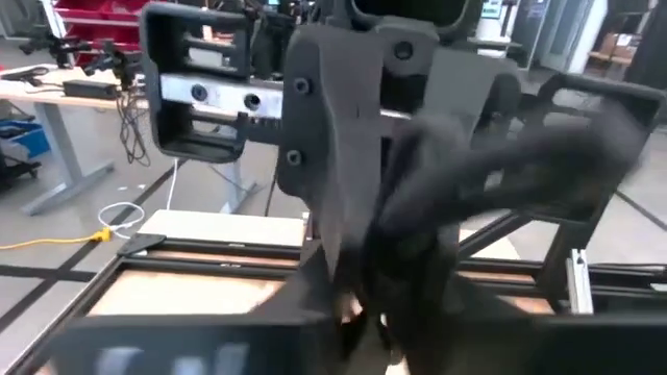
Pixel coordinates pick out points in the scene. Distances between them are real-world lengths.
The vector from the point at column 595, row 303 to the point at column 17, row 198 has a length of 3.055 m.
As far as I can tell, the point at column 131, row 202 is 2.230 m from the camera.
The segment joining the point at column 131, row 202 and the point at column 285, row 107 has a length of 2.513 m.
Between the point at column 285, row 107 and the point at column 150, row 278, the greater distance from the camera belongs to the point at column 150, row 278.
Relative to the camera, the point at column 178, row 81 sits at a depth of 0.124 m.
